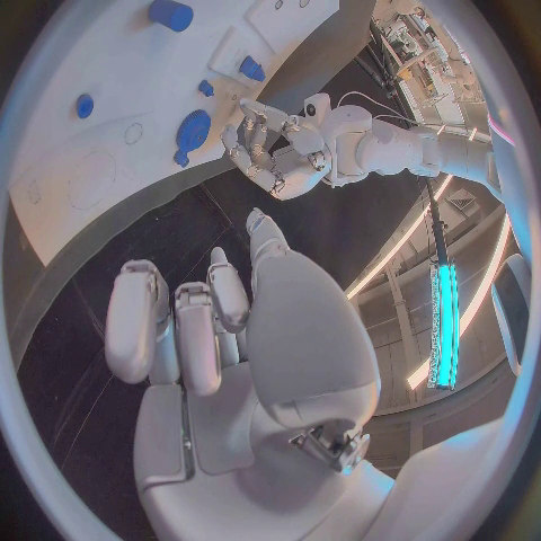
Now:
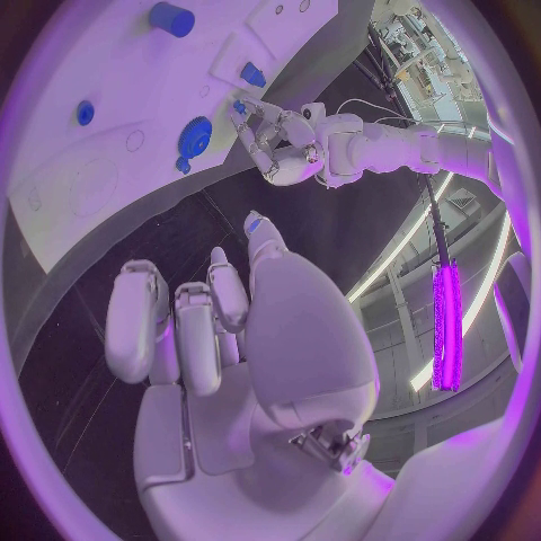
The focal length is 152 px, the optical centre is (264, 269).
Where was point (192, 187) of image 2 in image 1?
[190, 181]
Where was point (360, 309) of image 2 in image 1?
[358, 306]
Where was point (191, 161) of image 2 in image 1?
[189, 155]
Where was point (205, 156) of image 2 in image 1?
[204, 149]
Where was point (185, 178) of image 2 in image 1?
[183, 171]
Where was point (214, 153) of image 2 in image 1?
[213, 147]
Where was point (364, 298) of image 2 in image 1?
[362, 295]
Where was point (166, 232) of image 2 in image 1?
[164, 226]
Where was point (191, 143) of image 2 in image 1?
[189, 137]
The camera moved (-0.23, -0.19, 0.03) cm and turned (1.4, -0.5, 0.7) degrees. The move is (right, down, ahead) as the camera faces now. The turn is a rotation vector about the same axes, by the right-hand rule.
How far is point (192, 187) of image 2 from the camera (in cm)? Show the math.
In image 1: (190, 181)
Lens distortion: too large to triangulate
Estimated depth ≈ 32.9 cm
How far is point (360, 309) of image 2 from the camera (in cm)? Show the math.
In image 1: (358, 306)
Lens distortion: too large to triangulate
Estimated depth ≈ 269.5 cm
